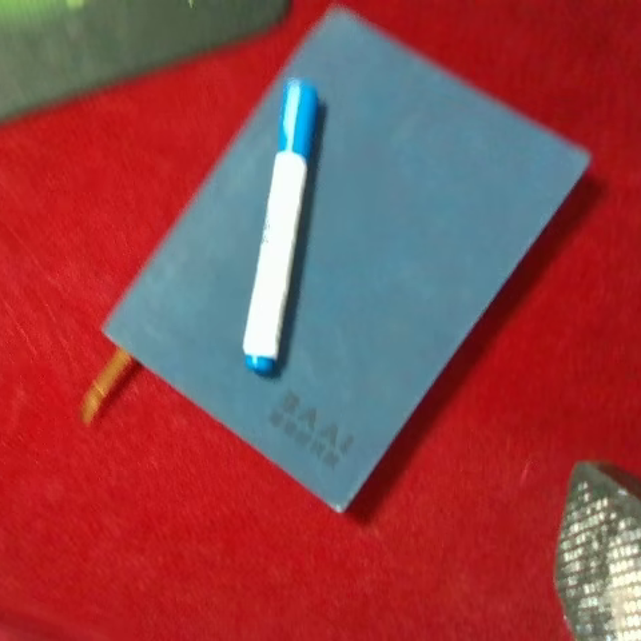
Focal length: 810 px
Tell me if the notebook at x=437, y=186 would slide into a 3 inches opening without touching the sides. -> No.
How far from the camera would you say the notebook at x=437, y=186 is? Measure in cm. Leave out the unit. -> 41.8
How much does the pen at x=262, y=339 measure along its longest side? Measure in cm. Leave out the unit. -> 15.2
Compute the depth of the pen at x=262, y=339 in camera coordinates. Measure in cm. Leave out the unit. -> 40.4
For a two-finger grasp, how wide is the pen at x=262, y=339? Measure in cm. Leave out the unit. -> 1.6
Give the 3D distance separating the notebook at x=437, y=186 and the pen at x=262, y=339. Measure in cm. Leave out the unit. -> 12.0
